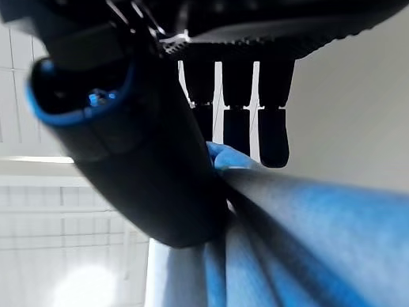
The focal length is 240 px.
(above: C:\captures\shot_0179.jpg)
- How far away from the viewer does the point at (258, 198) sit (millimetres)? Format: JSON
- {"result_mm": 67}
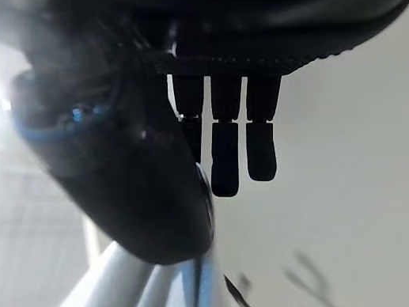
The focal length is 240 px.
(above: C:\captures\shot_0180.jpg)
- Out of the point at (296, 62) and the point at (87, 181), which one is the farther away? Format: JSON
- {"result": "point at (296, 62)"}
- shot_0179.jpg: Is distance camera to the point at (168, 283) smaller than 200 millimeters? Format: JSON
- {"result": true}
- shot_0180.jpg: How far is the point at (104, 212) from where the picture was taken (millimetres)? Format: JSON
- {"result_mm": 71}
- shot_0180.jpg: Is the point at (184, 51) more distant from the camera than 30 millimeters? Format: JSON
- {"result": true}
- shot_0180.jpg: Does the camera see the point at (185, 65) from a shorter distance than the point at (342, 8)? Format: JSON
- {"result": false}
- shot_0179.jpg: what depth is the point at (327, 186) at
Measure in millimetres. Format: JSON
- {"result_mm": 55}
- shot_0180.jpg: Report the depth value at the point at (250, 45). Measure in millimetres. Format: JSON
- {"result_mm": 78}
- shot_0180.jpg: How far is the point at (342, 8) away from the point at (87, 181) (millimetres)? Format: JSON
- {"result_mm": 88}
